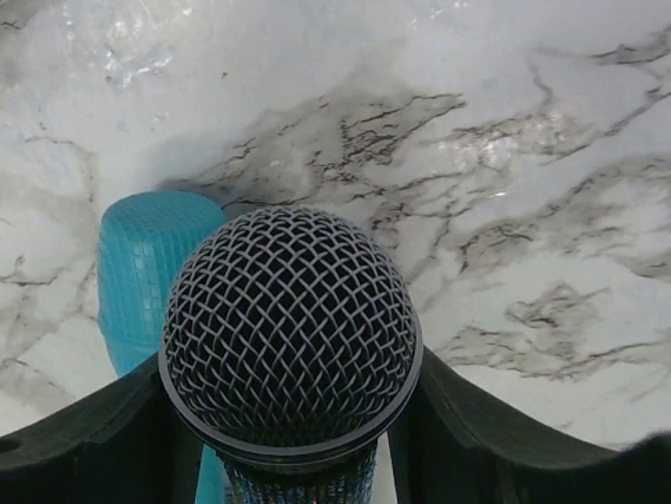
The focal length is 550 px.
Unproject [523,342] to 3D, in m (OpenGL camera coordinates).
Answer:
(0.072, -0.035, -0.209)

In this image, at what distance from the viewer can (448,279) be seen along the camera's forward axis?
19.9 centimetres

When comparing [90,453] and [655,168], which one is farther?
[655,168]

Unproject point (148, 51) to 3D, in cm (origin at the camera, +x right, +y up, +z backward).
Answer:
(-5.8, 6.2, -16.9)

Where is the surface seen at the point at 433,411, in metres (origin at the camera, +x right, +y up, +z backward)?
(0.016, -0.026, -0.089)

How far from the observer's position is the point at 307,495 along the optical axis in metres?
0.111

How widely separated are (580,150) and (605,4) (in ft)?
0.140

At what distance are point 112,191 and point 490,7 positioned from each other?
135 mm

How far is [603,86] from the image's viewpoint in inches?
6.71

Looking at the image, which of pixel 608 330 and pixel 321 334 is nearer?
pixel 321 334

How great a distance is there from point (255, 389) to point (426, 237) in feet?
0.374

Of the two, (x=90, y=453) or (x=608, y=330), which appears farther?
(x=608, y=330)

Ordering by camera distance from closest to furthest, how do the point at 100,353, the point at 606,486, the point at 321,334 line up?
1. the point at 606,486
2. the point at 321,334
3. the point at 100,353

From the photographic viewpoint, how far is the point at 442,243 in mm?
193

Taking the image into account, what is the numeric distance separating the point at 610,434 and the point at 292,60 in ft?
0.642

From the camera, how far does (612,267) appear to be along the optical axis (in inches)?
7.69

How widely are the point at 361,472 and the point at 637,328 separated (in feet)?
0.468

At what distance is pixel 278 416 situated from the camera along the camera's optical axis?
9.2 cm

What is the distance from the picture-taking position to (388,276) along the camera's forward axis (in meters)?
0.103

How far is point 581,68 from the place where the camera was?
0.168 metres

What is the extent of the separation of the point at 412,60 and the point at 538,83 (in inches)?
1.56

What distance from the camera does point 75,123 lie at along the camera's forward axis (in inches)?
7.02

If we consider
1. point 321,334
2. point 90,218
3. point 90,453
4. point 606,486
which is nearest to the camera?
point 606,486
